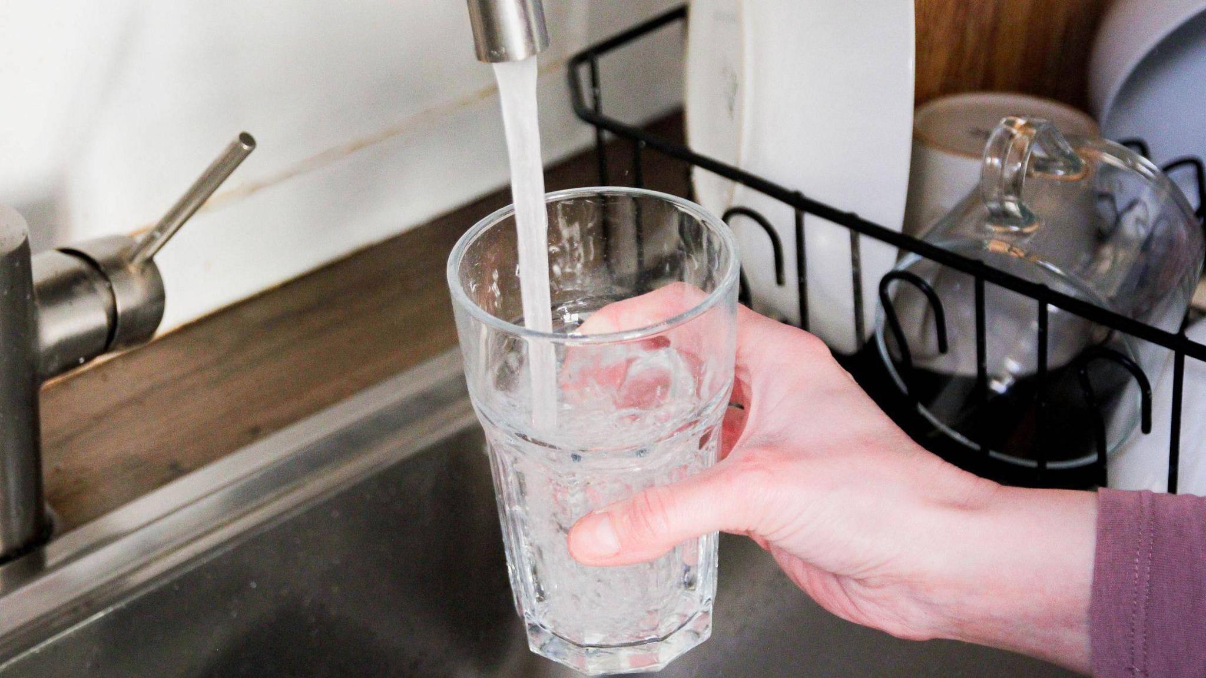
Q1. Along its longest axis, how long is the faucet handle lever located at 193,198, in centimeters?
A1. 6.0 centimeters.

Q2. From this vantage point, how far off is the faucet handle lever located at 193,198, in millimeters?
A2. 584 millimeters.

